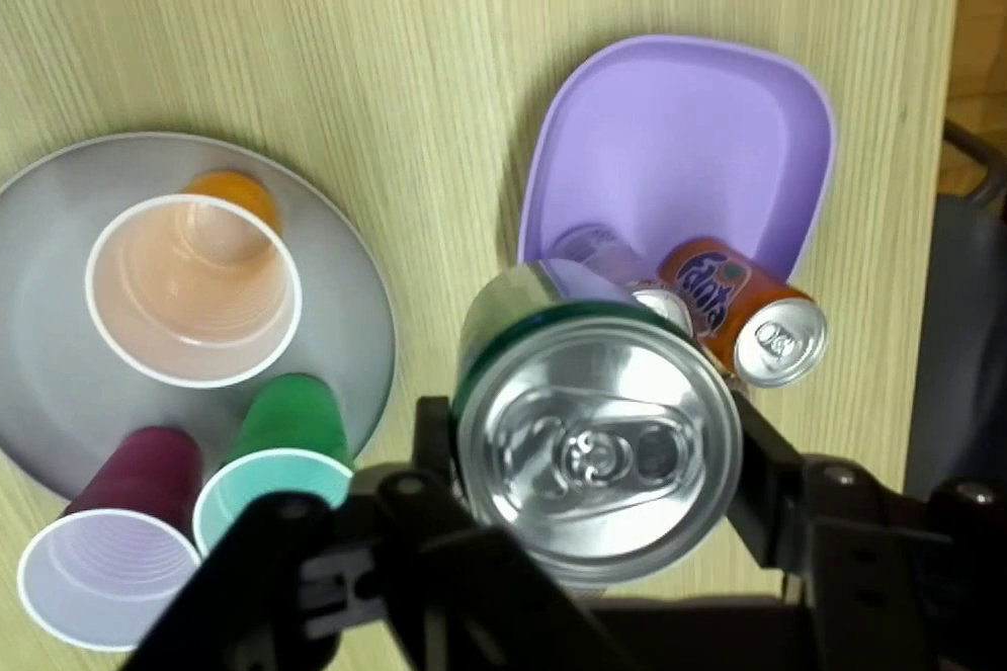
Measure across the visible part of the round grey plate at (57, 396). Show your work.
Physical span ≈ 19.1 cm
Edge pixels: (138, 132), (186, 431)
Apparent span = √((186 − 138)² + (431 − 132)²) = 303 px
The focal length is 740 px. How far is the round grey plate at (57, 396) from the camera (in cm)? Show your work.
Depth = focal length × physical span / apparent span = 740 × 19.1 / 303 = 46.6 cm
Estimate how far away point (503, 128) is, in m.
0.439
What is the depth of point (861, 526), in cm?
10.5
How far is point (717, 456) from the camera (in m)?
0.148
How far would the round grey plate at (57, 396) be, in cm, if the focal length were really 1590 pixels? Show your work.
Depth = focal length × physical span / apparent span = 1590 × 19.1 / 303 = 100.2 cm
